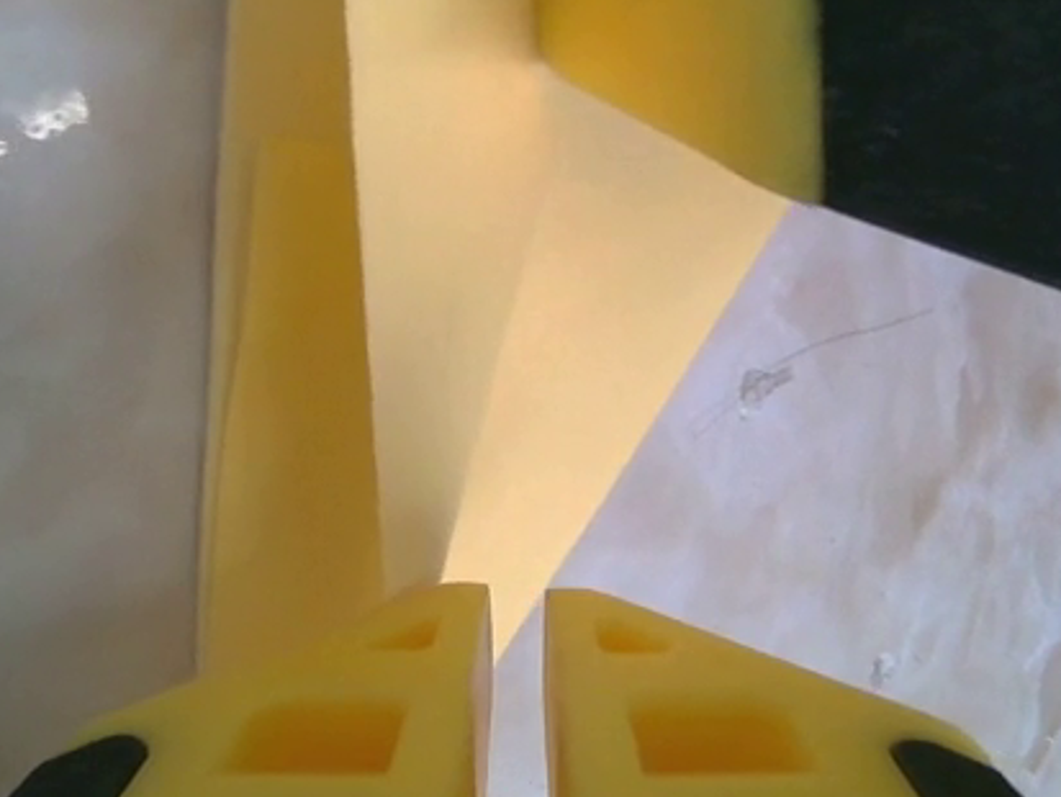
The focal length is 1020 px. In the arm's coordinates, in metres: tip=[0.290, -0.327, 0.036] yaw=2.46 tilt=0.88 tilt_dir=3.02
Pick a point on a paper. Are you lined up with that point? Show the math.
Paper: pixel (455, 155)
Where the gripper would land if lowered straight down: (403, 588)
Offset right in the image ~ 0.007 m
Offset up in the image ~ 0.045 m
Image right, in the arm's axes = (cos(yaw), sin(yaw)) = (cos(2.46), sin(2.46)) = (-0.777, 0.630)
Image up, in the arm's axes = (-sin(yaw), cos(yaw)) = (-0.630, -0.777)
Move = offset right * image right + offset up * image up = 0.007 * (-0.777, 0.630) + 0.045 * (-0.630, -0.777) = (-0.034, -0.031) m
New position = tip + move = (0.290, -0.327) + (-0.034, -0.031) = (0.256, -0.358) m
Distance to move = sqrt((-0.034)**2 + (-0.031)**2) = 0.046 m
Lined up (within 0.02 m)? 0.046 >= 0.02, so no
